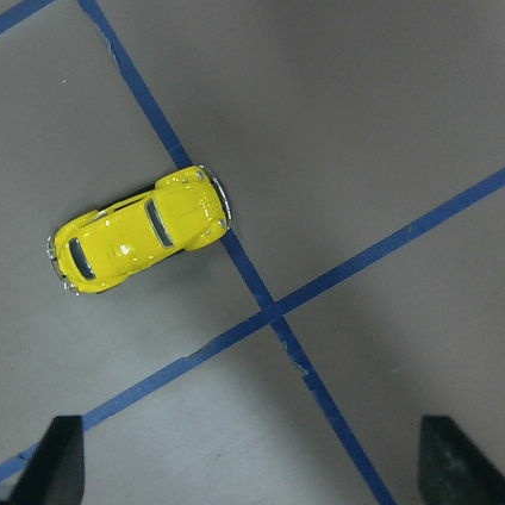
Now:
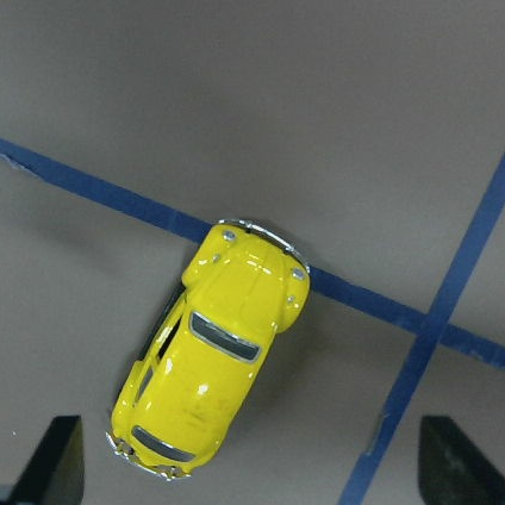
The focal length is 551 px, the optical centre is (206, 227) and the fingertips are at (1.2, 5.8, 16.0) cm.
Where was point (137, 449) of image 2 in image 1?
[62, 256]
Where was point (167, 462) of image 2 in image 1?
[74, 274]
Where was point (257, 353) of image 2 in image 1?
[170, 246]
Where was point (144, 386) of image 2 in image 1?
[91, 222]
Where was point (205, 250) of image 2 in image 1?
[181, 173]
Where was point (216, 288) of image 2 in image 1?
[173, 196]
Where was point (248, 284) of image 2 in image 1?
[191, 207]
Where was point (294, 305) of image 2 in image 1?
[207, 238]
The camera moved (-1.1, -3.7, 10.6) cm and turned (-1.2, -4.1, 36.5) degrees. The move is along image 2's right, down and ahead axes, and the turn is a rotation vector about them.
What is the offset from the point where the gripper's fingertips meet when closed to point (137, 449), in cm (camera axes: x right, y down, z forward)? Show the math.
Same point in image 1: (62, 256)
Lens distortion: small
With the camera's turn undone = (62, 256) rotated by (1.2, 4.1, -36.5) degrees = (142, 311)
Shift in y = 311 - 449 = -138 px
Pixels from centre = 311 - 227 = 84 px
Depth = (focal length · move down - pixels from centre · move ahead) / shift = (551 · (-3.7) - 84 · 10.6) / (-138) = (-2038.7 - 890.4) / (-138) = -2929.1 / (-138) = 21.2 cm
Right of the camera = (x - centre x) · depth / focal length = (137 - 206) · 21.2 / 551 = -2.7 cm
Down from the camera = (y - centre y) · depth / focal length = (449 - 227) · 21.2 / 551 = 8.5 cm
Offset = (right, down, depth) - fingertips = (-2.7, 8.5, 21.2) - (1.2, 5.8, 16.0) = (-3.9, 2.7, 5.2) cm
Between the fingers? no
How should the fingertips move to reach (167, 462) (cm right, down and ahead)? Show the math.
Same point in image 1: (74, 274)
Lens distortion: small
With the camera's turn undone = (74, 274) rotated by (1.2, 4.1, -36.5) degrees = (162, 319)
Shift in y = 319 - 462 = -143 px
Pixels from centre = 319 - 227 = 92 px
Depth = (focal length · move down - pixels from centre · move ahead) / shift = (551 · (-3.7) - 92 · 10.6) / (-143) = (-2038.7 - 975.2) / (-143) = -3013.9 / (-143) = 21.1 cm
Right of the camera = (x - centre x) · depth / focal length = (167 - 206) · 21.1 / 551 = -1.5 cm
Down from the camera = (y - centre y) · depth / focal length = (462 - 227) · 21.1 / 551 = 9.0 cm
Offset = (right, down, depth) - fingertips = (-1.5, 9.0, 21.1) - (1.2, 5.8, 16.0) = (-2.7, 3.2, 5.1) cm
Between the fingers? no
